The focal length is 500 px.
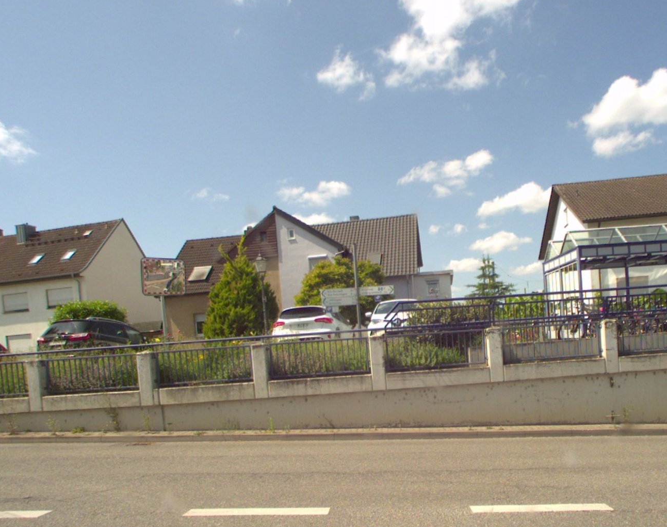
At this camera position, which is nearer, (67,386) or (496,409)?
(496,409)

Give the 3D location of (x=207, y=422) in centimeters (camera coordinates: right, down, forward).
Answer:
(-276, 347, 1102)

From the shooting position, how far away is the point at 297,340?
12.5m

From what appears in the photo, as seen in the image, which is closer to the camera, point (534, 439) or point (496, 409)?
point (534, 439)

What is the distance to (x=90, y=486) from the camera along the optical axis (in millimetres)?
6418

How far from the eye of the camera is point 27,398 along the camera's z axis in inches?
467

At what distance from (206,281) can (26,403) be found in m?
22.6

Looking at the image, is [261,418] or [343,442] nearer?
[343,442]

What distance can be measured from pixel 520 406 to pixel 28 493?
8822 millimetres

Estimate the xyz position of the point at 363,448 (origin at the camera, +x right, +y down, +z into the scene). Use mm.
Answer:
(570, 3398, 8948)

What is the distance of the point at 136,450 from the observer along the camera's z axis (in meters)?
9.45

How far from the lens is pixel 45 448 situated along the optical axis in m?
10.4

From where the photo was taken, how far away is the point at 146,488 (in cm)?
640

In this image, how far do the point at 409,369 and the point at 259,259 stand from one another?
29.4 feet

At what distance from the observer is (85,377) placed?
39.4 ft

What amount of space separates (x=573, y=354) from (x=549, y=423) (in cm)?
164

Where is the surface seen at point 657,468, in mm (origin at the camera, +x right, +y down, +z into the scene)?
(4685, 2853, 6303)

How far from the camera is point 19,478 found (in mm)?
7352

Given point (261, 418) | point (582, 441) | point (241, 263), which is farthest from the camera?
point (241, 263)

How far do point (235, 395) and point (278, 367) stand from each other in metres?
1.09

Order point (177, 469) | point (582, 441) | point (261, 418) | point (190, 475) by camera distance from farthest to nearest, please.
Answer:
point (261, 418) → point (582, 441) → point (177, 469) → point (190, 475)

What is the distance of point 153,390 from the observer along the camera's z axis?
11.2 metres

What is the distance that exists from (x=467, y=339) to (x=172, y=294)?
7147 mm
